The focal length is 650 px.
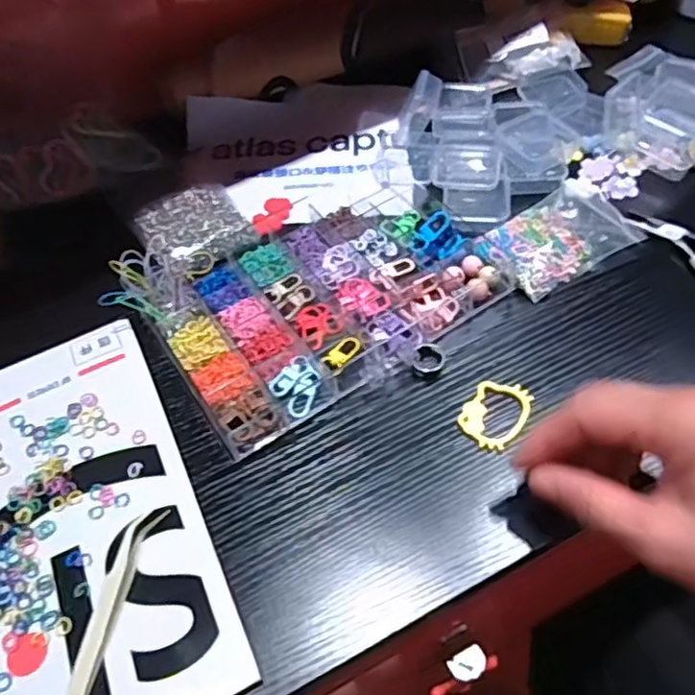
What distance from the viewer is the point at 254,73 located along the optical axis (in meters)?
0.54

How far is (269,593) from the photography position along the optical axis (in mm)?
319

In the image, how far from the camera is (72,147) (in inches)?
19.39

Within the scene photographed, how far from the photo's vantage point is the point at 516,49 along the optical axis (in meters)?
0.54

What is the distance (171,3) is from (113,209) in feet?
0.58

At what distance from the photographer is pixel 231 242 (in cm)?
45.2

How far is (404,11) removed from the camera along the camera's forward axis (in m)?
0.54

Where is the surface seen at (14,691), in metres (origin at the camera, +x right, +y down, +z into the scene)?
(-0.154, 0.159, 0.299)

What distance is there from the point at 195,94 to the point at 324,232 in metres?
0.18

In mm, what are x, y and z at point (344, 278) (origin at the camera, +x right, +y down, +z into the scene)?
(-2, -45, 426)

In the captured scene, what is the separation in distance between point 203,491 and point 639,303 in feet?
0.94

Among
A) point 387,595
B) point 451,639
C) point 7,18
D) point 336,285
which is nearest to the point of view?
point 387,595

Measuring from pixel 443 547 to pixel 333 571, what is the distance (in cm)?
5.7

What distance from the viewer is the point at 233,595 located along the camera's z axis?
1.041ft

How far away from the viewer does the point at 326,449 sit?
0.36 meters

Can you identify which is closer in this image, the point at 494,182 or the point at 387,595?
the point at 387,595

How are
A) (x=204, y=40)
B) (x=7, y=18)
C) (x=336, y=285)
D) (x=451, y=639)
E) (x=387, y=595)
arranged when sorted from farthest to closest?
(x=204, y=40)
(x=7, y=18)
(x=336, y=285)
(x=451, y=639)
(x=387, y=595)

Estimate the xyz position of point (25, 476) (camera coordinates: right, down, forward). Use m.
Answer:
(-0.181, 0.073, 0.365)

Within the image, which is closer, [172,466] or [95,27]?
[172,466]

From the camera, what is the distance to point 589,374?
37.9cm

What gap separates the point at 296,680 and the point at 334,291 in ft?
0.74

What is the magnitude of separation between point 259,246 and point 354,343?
106mm
